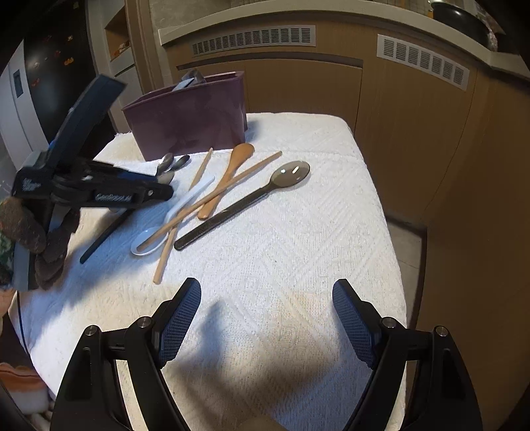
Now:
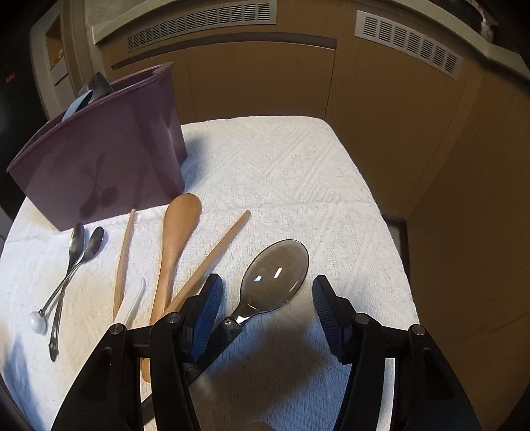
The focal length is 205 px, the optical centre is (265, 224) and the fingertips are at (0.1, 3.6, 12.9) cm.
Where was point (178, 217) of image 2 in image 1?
[241, 151]
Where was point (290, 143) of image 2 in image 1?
[313, 127]
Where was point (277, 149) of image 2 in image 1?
[304, 129]
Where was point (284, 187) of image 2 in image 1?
[304, 145]
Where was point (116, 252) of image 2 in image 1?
[197, 166]
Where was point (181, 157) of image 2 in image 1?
[245, 128]
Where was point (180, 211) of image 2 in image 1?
[242, 149]
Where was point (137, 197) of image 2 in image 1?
[214, 143]
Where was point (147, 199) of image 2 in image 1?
[221, 144]
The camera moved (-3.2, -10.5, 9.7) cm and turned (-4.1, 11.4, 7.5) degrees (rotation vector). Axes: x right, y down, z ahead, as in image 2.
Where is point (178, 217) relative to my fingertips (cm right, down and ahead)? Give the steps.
In image 1: (241, 151)
Lens distortion: too large to triangulate
Depth: about 14.6 cm
Right of the camera: about -6.7 cm
Down from the camera: about -0.5 cm
From the fingertips = (right, down, depth) - fingertips = (-6.7, -0.5, 14.6) - (0.1, 3.6, 12.9) = (-6.8, -4.1, 1.7) cm
Between the fingers? no
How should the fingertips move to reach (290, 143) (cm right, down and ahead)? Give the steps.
In image 1: (313, 127)
Lens distortion: too large to triangulate
Depth: about 21.4 cm
Right of the camera: about 2.7 cm
Down from the camera: about -9.0 cm
From the fingertips = (right, down, depth) - fingertips = (2.7, -9.0, 21.4) - (0.1, 3.6, 12.9) = (2.6, -12.6, 8.5) cm
Between the fingers? no
